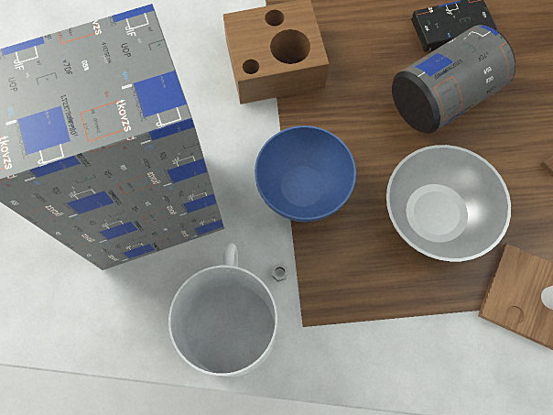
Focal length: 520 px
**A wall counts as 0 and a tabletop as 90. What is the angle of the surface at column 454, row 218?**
90 deg

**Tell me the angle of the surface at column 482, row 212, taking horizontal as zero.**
48 deg

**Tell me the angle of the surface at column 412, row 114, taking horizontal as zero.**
90 deg

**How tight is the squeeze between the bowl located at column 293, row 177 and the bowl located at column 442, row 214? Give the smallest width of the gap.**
3.3 cm

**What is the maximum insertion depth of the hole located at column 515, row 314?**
0.4 cm

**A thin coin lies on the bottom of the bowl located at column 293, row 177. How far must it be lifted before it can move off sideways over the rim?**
4.2 cm

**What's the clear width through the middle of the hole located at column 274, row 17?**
2.2 cm

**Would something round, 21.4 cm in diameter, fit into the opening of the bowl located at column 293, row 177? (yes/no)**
No

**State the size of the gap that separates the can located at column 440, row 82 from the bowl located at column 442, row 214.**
2.1 cm

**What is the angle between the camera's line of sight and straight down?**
19 deg

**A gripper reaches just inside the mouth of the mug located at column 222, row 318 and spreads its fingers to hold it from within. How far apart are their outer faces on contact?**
8.8 cm

